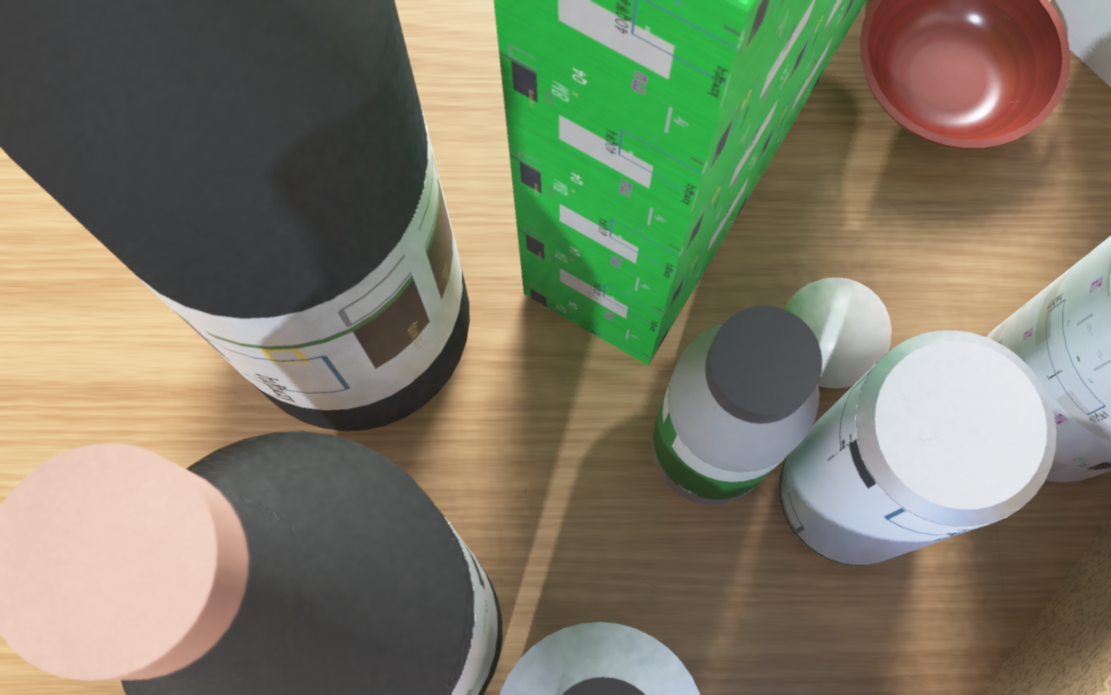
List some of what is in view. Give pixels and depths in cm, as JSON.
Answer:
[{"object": "bowl", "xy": [965, 67], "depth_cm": 50.4}]

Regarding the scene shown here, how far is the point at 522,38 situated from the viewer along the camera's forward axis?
283 mm

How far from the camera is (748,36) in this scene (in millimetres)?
241

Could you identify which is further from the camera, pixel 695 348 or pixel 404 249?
pixel 695 348

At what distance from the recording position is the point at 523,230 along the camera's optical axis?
0.412 metres

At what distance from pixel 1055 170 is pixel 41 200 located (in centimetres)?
39.3

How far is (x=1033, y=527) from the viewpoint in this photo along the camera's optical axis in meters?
0.463

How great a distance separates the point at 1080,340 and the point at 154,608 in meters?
0.290

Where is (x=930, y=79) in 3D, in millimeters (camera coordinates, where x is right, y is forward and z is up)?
(147, 502, 105)

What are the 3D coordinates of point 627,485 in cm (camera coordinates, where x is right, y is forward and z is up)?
(2.6, 46.8, -5.0)

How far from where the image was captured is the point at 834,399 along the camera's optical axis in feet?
1.560

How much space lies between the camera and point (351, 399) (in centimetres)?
42.2

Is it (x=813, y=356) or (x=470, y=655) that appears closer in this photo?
(x=470, y=655)

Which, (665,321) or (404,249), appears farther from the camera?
(665,321)

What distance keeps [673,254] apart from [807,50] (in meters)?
0.081

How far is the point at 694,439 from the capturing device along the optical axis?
0.377 m

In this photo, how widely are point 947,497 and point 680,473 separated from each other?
115mm

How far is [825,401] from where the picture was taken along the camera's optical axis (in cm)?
47.5
